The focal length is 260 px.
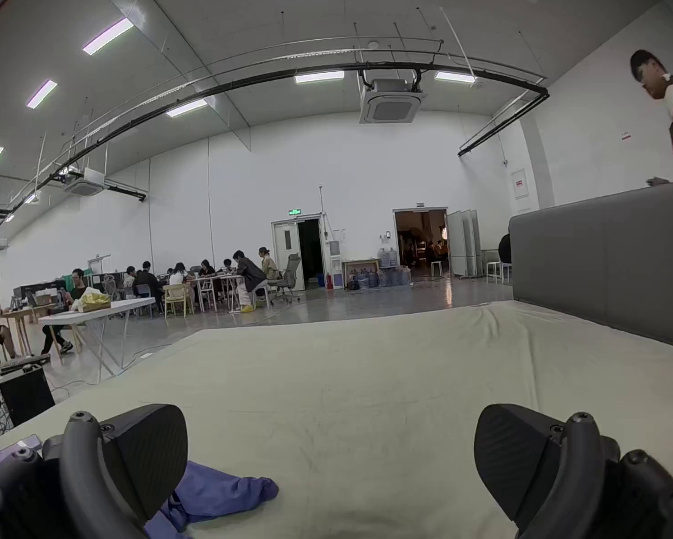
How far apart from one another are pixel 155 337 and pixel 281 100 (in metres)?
6.315

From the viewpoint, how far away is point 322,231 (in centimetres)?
704.9

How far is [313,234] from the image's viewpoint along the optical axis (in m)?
7.260

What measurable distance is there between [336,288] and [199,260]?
424.8cm

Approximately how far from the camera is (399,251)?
7.266m

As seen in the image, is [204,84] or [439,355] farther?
[204,84]

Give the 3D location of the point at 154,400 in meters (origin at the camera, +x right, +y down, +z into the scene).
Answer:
(-0.523, 0.374, 0.553)

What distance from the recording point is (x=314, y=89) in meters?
5.559

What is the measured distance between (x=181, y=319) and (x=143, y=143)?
6108 millimetres

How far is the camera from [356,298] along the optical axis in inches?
205.94

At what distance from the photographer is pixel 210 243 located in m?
7.063

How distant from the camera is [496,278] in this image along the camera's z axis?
18.046ft

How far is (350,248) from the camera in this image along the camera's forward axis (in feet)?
23.227

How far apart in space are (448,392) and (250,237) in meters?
7.177

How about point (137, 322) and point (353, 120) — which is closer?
point (137, 322)

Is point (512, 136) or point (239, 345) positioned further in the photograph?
point (512, 136)

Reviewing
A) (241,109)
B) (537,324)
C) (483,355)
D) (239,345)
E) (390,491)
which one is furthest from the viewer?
(241,109)

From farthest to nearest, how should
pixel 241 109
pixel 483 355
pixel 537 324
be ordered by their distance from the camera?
1. pixel 241 109
2. pixel 537 324
3. pixel 483 355

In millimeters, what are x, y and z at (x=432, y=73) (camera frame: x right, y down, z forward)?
(2440, -4952, 4996)

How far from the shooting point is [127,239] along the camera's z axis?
23.072ft

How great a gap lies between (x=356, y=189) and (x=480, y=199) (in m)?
3.871

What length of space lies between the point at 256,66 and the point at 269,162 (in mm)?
3021

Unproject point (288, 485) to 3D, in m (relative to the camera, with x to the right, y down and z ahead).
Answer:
(-0.074, 0.341, 0.306)
